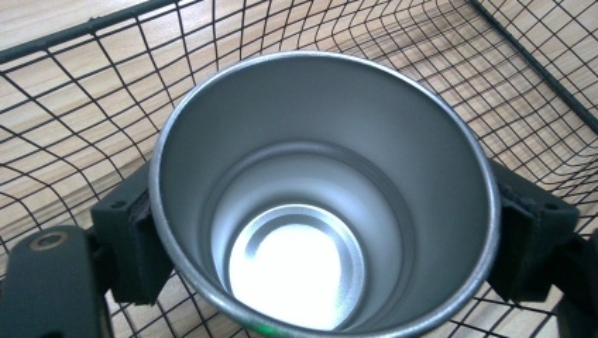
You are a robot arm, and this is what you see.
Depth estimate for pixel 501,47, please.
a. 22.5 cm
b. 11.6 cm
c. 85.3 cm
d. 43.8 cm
a
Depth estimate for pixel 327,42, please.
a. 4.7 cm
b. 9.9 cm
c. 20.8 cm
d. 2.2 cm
c
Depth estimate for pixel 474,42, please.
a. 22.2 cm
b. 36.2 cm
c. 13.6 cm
a
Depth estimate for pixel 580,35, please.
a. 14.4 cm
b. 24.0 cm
b
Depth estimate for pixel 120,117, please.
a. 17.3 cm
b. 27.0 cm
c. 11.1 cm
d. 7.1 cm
a
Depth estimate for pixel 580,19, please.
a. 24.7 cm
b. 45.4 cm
a
